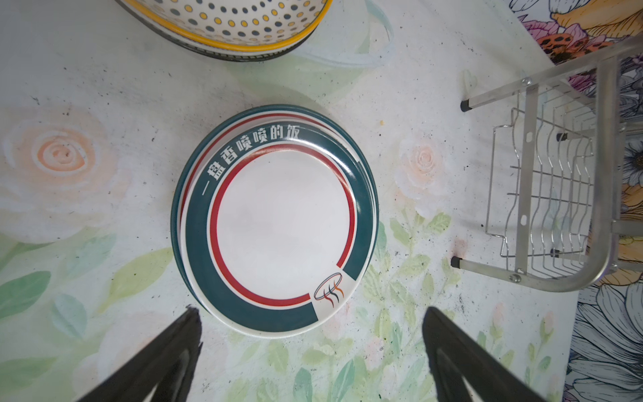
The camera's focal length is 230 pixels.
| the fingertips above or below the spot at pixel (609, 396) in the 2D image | above |
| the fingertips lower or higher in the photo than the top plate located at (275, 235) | lower |
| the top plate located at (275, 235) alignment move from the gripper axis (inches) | left by 1 and down by 2 |
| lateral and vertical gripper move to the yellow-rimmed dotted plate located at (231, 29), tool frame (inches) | left by 3 and up by 5 |
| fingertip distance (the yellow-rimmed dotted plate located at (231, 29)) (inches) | 8 |
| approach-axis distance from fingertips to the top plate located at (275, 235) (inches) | 5 |
